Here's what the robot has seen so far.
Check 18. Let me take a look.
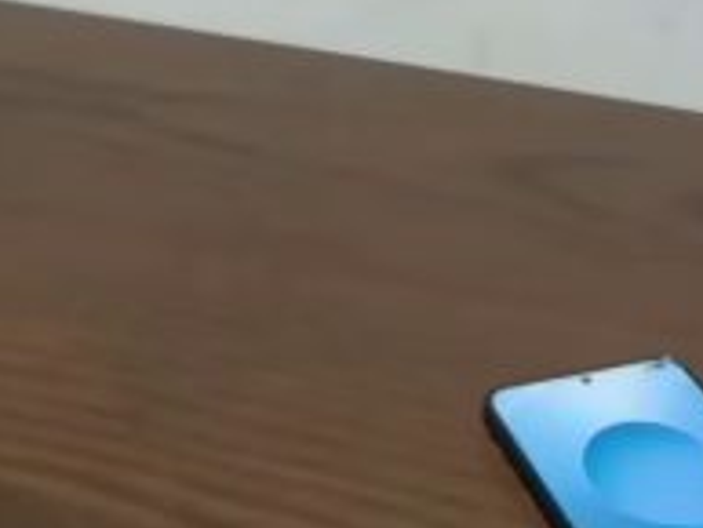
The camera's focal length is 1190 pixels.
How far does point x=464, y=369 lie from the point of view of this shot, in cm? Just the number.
40.2
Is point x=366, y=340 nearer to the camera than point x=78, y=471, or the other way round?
point x=78, y=471
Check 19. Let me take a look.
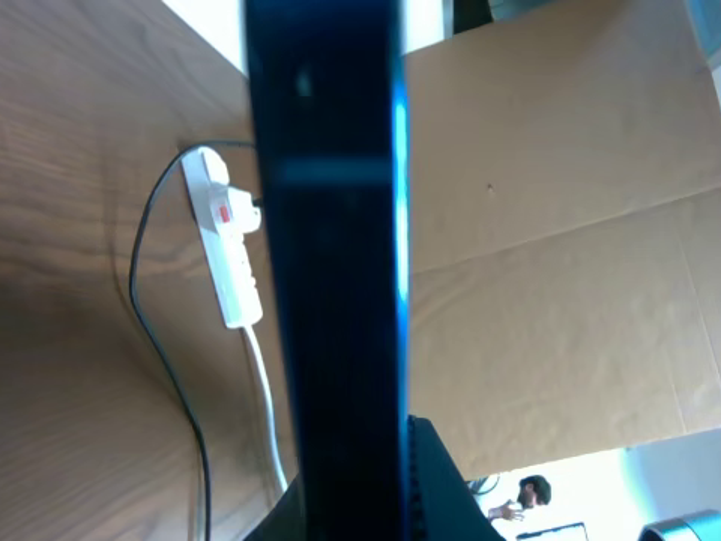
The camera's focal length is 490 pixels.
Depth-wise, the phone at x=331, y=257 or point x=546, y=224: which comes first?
phone at x=331, y=257
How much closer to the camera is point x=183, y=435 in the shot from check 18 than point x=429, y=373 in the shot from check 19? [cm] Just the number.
56.3
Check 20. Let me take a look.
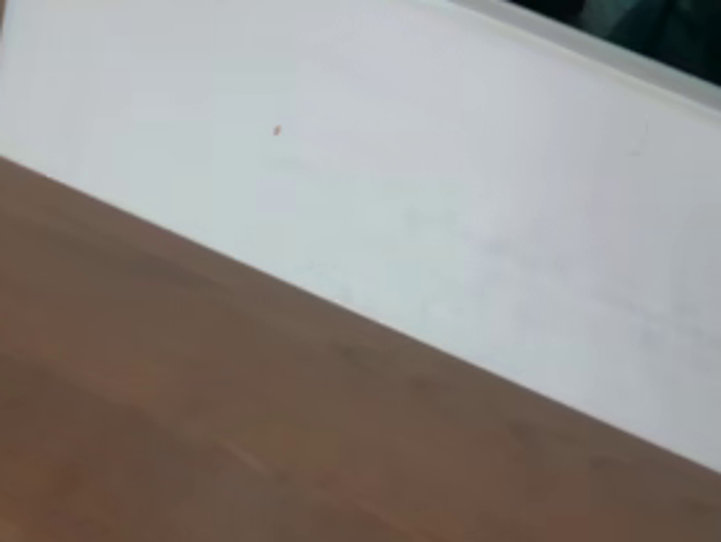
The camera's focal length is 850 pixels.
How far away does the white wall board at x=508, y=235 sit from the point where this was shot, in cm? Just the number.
93.6
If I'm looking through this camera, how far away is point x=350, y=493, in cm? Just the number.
69.6
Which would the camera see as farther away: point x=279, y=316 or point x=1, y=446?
point x=279, y=316
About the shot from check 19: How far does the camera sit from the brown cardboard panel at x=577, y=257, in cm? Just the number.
85.6
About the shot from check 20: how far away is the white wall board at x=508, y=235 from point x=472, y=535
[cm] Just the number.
35.1
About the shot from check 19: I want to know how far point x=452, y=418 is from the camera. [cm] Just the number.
91.7
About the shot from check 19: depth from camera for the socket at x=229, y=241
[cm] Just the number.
55.3
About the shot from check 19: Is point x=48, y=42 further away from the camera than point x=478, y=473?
No
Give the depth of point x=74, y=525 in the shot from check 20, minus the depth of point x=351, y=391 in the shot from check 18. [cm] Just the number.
16.4
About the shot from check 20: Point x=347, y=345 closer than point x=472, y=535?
No
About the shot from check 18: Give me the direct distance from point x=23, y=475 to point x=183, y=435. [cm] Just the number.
4.8
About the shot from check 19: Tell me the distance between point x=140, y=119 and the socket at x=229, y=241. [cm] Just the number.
15.0
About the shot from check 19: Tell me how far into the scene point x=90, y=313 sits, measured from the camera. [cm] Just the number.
36.1
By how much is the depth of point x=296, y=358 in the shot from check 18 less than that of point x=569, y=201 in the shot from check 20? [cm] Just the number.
51.4
